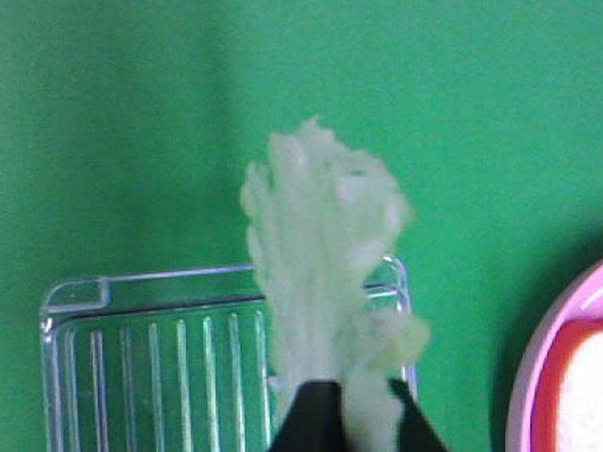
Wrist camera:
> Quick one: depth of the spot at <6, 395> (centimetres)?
Roughly 30.2 centimetres.
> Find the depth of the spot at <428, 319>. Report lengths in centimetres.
Looks like 35.5 centimetres.
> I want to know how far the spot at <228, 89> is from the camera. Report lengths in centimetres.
It's roughly 33.5 centimetres from the lens.
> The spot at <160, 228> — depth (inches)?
Its depth is about 12.7 inches.
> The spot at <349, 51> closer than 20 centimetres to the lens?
No
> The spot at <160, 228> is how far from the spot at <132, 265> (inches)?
They're about 0.7 inches apart.
